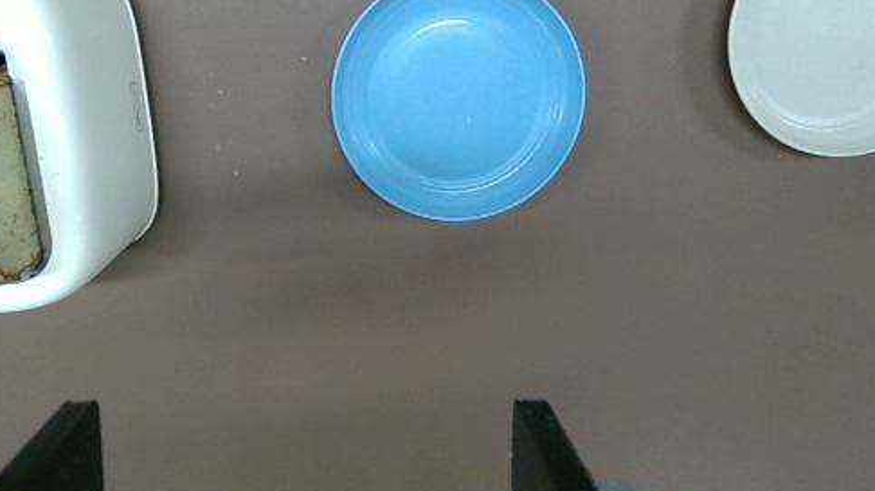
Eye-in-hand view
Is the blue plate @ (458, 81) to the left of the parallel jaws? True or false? False.
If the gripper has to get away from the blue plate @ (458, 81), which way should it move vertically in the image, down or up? down
